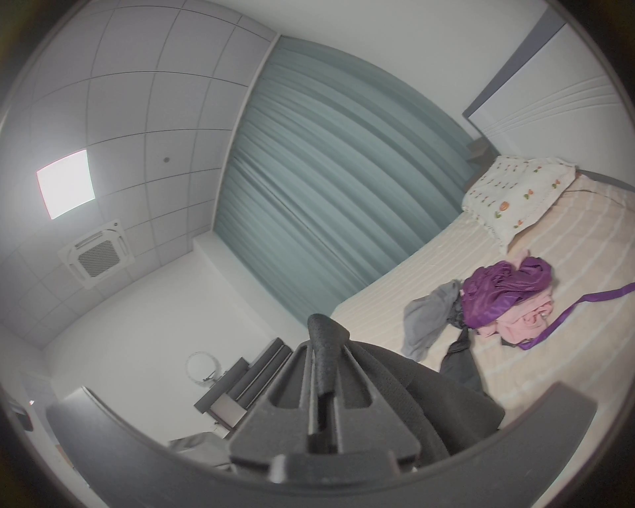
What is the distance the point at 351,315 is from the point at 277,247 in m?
1.484

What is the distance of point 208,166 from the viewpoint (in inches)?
77.97

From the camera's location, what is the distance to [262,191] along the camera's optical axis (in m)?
2.087

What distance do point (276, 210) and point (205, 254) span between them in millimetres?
1760

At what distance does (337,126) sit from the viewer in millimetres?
1341

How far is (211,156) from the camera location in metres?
1.895

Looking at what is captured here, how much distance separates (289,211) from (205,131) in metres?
1.460

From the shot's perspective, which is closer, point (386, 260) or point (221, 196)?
point (386, 260)

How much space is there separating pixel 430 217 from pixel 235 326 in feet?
10.393

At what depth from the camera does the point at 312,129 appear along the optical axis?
145.9 cm

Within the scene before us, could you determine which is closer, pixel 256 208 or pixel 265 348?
pixel 256 208

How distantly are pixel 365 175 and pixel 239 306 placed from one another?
2.824 meters

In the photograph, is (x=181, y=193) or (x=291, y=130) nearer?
(x=291, y=130)

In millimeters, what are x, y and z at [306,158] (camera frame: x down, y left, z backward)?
(-989, 105, -1625)

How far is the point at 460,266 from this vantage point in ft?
2.036

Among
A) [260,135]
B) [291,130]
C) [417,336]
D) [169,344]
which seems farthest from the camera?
[169,344]

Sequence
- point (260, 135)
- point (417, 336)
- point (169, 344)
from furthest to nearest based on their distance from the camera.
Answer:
point (169, 344) → point (260, 135) → point (417, 336)

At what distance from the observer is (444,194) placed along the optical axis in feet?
3.888

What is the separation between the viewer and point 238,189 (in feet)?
7.523

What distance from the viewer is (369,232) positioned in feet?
5.450

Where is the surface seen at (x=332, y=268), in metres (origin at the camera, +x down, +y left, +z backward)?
(0.169, -0.194, -2.080)

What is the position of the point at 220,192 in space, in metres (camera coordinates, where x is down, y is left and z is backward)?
(-1.040, 1.616, -2.537)

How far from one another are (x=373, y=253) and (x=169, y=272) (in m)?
3.406
